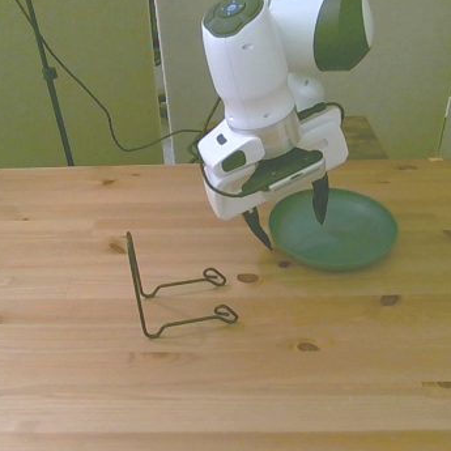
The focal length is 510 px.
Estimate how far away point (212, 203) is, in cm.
66.0
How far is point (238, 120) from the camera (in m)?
0.60
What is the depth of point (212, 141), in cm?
64.4
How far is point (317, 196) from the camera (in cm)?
72.8
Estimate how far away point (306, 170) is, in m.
0.69
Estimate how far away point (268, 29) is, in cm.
54.4
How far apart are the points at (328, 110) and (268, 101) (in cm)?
11.9
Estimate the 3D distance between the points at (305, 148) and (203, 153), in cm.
13.5
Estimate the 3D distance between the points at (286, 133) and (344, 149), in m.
0.12
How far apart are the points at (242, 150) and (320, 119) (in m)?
0.12
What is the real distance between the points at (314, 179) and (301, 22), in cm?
21.7
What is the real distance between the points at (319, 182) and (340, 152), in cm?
5.3
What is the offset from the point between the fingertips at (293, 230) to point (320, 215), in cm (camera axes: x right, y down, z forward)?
3.9, -2.4, -1.3
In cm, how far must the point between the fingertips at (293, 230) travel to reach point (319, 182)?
9.1
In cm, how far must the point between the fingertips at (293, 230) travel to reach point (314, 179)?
9.5
